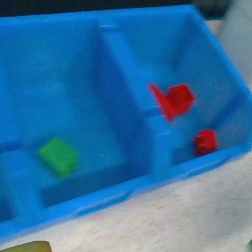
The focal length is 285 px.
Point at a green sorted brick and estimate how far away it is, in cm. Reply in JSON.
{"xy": [58, 156], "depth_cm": 35.2}
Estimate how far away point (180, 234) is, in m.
0.383
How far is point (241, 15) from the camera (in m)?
0.399
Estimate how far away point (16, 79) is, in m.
0.398
